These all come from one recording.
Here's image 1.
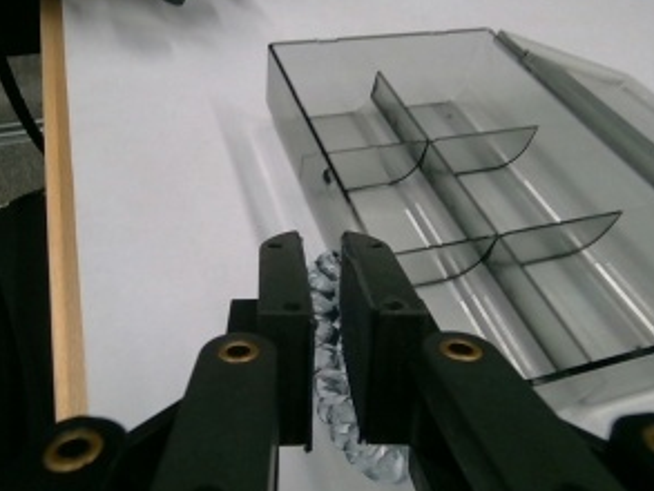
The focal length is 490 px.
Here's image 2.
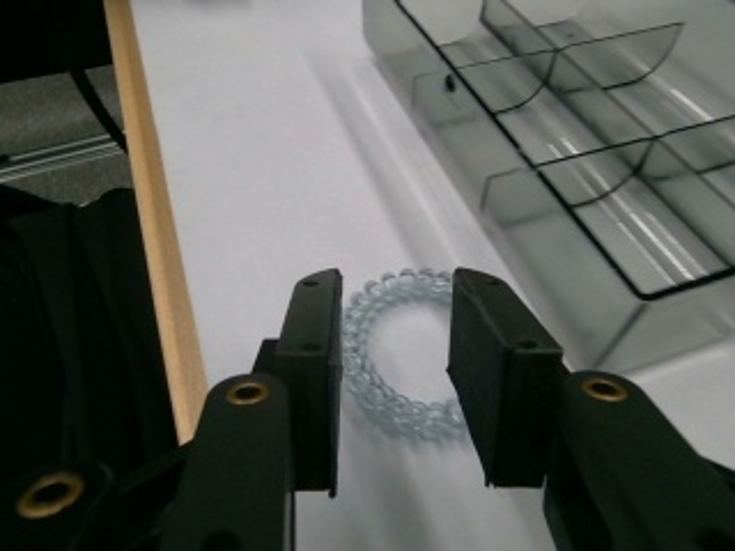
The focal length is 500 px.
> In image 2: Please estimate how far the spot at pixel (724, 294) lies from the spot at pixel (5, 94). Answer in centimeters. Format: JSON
{"answer_cm": 181.5}
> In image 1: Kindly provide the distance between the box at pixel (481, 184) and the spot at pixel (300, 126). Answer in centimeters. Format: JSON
{"answer_cm": 10.1}
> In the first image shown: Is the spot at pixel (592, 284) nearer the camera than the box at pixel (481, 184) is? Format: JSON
{"answer": true}
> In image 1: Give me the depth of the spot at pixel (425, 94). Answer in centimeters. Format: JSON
{"answer_cm": 28.4}
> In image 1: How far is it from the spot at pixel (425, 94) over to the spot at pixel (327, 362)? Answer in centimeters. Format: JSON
{"answer_cm": 19.5}
